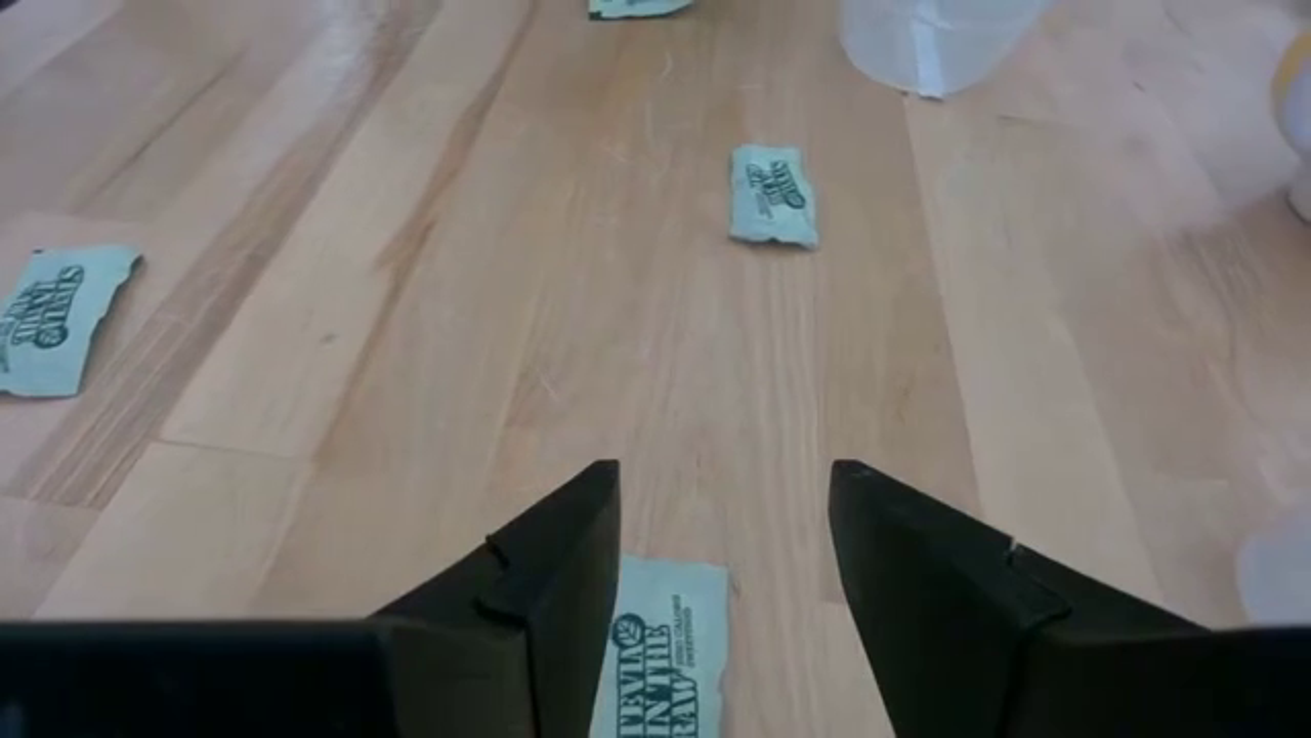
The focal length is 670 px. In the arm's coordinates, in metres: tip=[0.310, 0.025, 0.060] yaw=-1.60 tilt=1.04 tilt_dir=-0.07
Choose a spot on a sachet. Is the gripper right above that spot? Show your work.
Sachet: at (666, 667)
Where the gripper would land: (676, 636)
Offset right in the picture ≈ -0.003 m
Offset up in the picture ≈ -0.007 m
Picture right, in the arm's axes = (cos(yaw), sin(yaw)) = (cos(-1.60), sin(-1.60)) = (-0.029, -1.000)
Picture up, in the arm's axes = (-sin(yaw), cos(yaw)) = (1.000, -0.029)
Move = offset right × picture right + offset up × picture up = -0.003 × (-0.029, -1.000) + (-0.007) × (1.000, -0.029) = (-0.007, 0.003) m
Target = tip + move = (0.310, 0.025) + (-0.007, 0.003) = (0.303, 0.028) m
Length of the move = √((-0.007)² + 0.003²) = 0.008 m
Lined up (within 0.02 m)? 0.008 < 0.02, so yes
